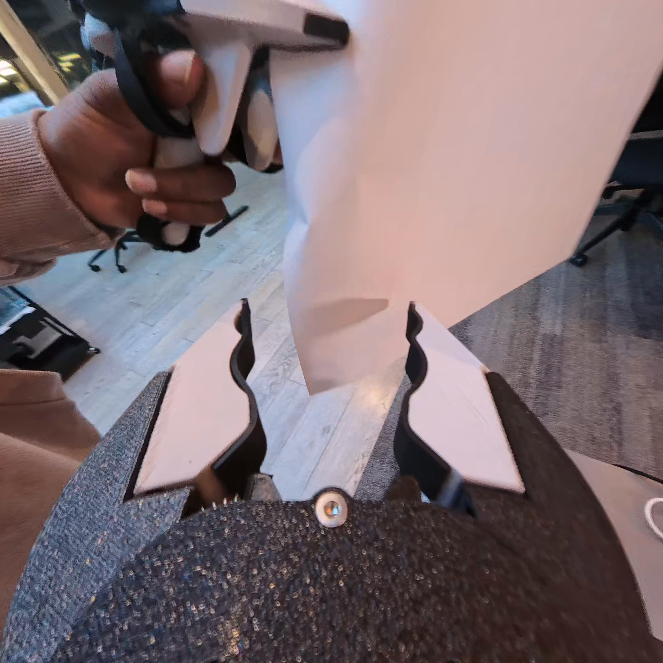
Prompt: Depth of the point at <607, 104> from the viewer?
Response: 13.2 cm.

Prompt: What's the camera's distance to the point at <346, 8>?
Response: 10.1 cm.

Prompt: Can you tell me which is farther away, the point at <185, 77> or the point at <171, 337>?
Response: The point at <171, 337>.

